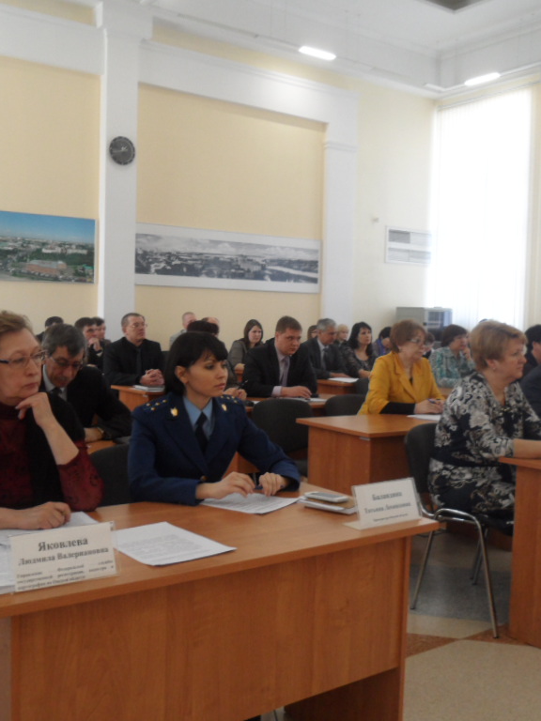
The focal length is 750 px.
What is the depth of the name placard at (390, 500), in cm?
203.9
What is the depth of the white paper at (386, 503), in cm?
203.9
